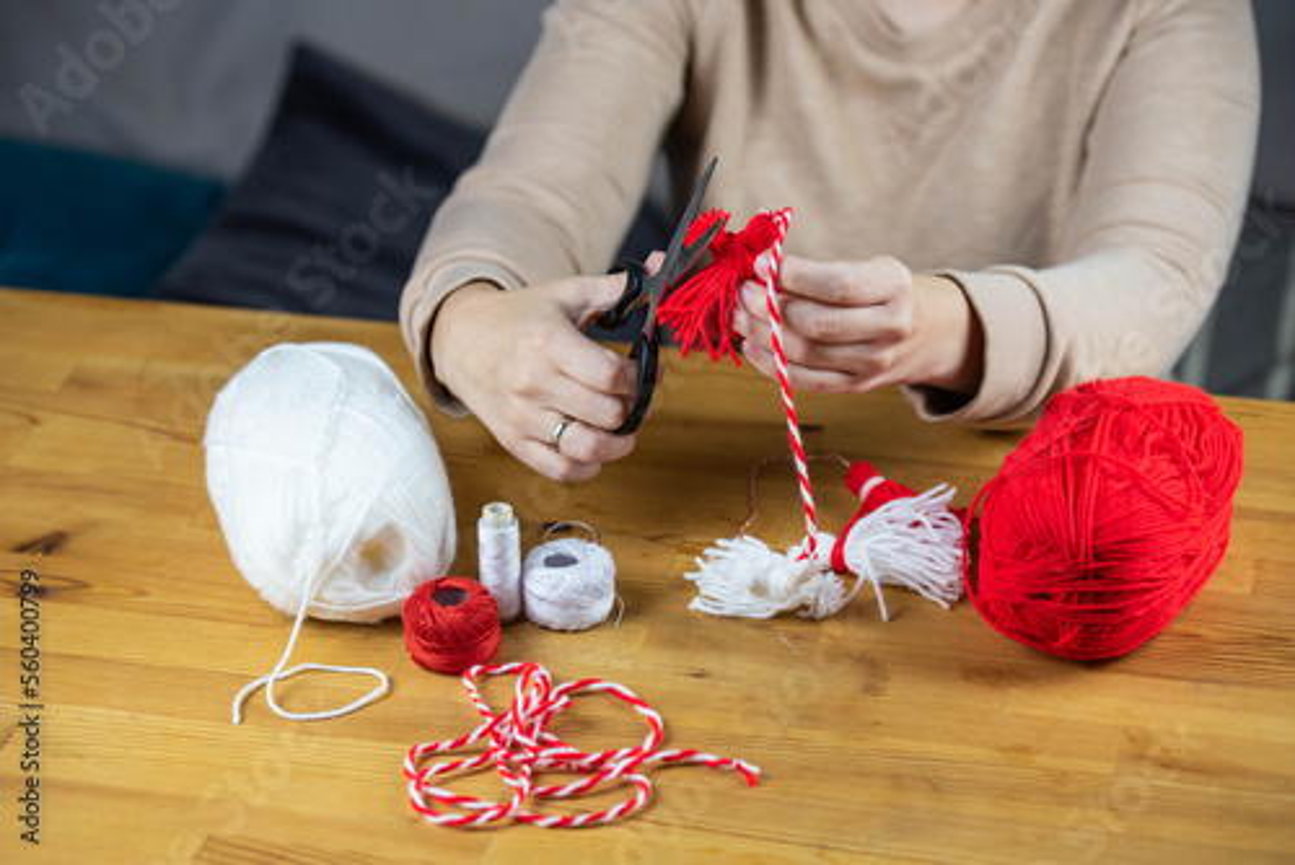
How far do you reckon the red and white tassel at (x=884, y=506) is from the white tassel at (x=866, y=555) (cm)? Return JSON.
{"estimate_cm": 3.7}
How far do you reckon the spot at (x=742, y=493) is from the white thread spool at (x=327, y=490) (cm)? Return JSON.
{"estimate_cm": 26.2}
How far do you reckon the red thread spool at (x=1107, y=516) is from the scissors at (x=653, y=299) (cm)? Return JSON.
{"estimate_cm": 25.5}
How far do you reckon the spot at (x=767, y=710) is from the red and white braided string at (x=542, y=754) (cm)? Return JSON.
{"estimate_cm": 11.5}
